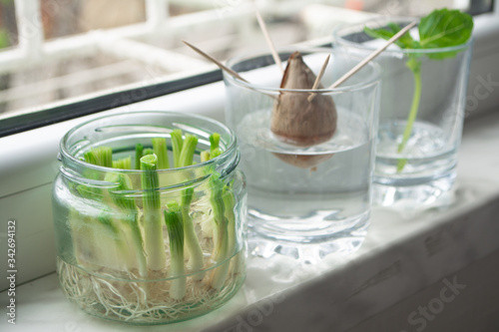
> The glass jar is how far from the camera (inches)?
around 15.6 inches
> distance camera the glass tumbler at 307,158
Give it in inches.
around 17.1 inches
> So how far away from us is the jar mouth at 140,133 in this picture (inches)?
around 17.6 inches
